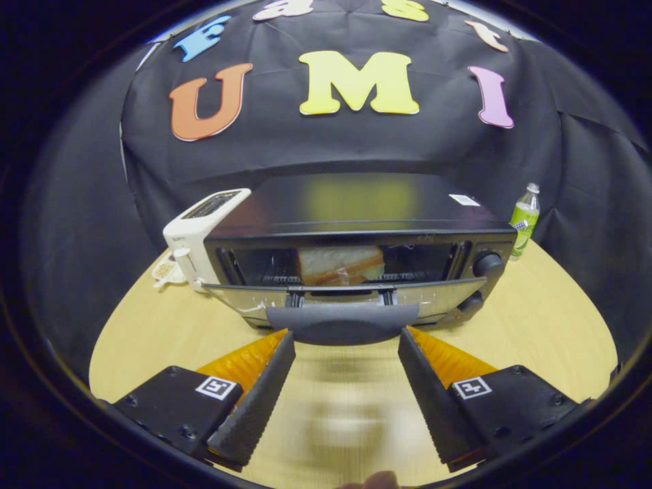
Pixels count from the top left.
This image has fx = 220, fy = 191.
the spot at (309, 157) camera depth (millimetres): 605
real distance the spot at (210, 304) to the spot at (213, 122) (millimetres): 628
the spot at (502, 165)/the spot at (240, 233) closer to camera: spot at (240, 233)
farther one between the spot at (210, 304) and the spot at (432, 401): spot at (210, 304)
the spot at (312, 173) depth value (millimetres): 629
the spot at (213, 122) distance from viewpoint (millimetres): 529
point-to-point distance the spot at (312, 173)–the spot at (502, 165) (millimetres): 717
